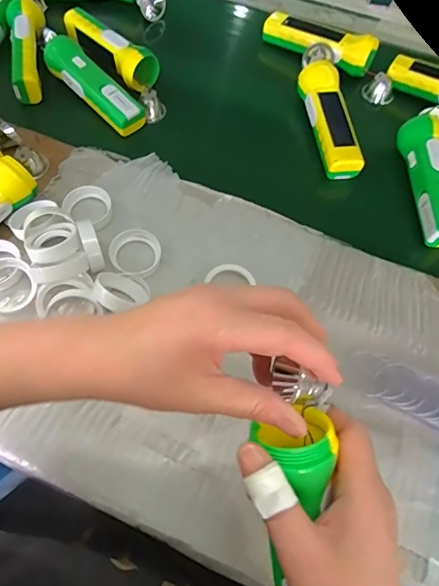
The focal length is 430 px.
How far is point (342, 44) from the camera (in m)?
0.60
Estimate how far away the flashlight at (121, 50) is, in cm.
59.5
